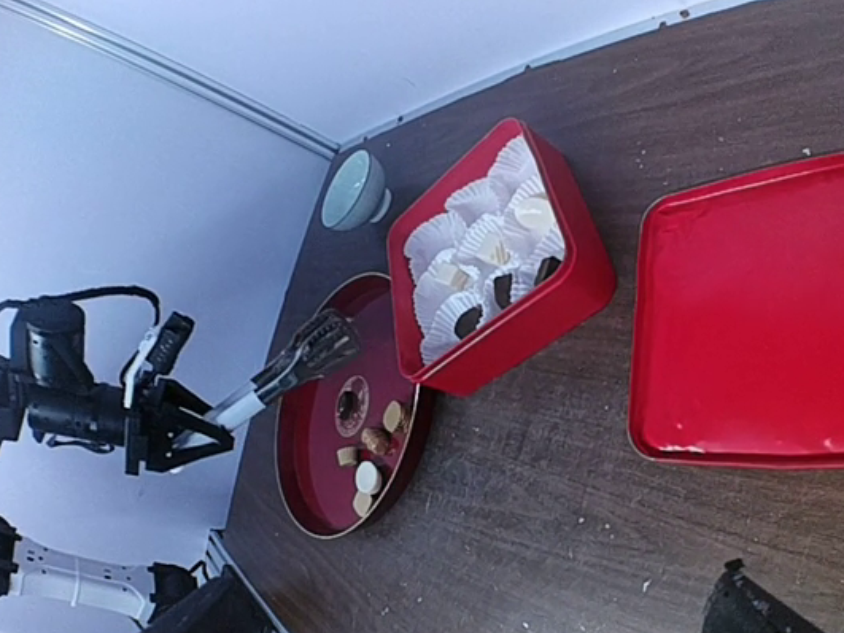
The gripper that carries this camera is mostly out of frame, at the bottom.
<question>Which direction and how far sideways to align the fingertips with the red box at (580, 288)?</question>
<answer>3.0 inches to the right</answer>
<question>how far is the red box at (580, 288) in front of gripper along the direction its pointing</question>
<answer>11.2 inches</answer>
